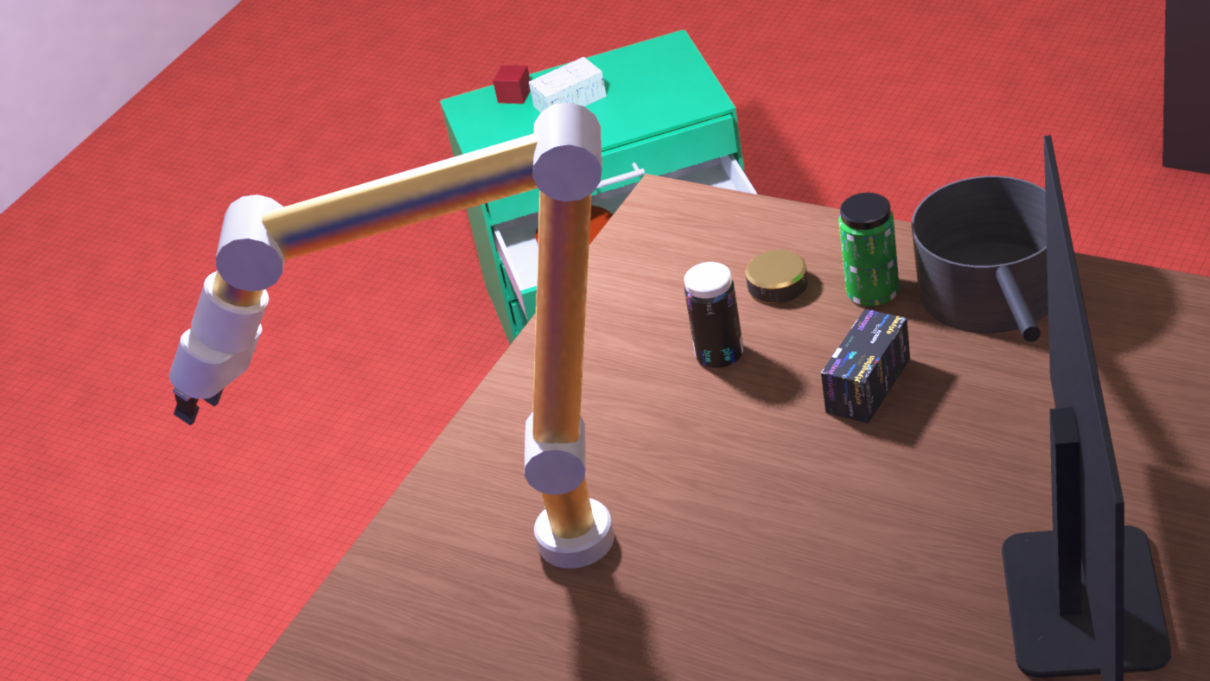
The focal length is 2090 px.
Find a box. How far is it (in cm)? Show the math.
Pixel: (865, 365)
Edges: (833, 414), (897, 316)
Span in the image = √((897 - 833)² + (414 - 316)²) = 117 px
Actual span ≈ 15.4 cm
Distance = focal length · actual span / span in the image = 2090 · 15.4 / 117 = 275.1 cm
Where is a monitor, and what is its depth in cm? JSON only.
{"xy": [1080, 511], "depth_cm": 229.1}
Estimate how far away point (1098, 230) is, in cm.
427.9
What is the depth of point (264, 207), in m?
2.30
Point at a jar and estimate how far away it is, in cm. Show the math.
Pixel: (869, 249)
Edges: (864, 192), (873, 305)
Span in the image = √((873 - 864)² + (305 - 192)²) = 113 px
Actual span ≈ 15.7 cm
Distance = focal length · actual span / span in the image = 2090 · 15.7 / 113 = 290.4 cm
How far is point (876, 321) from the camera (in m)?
2.73
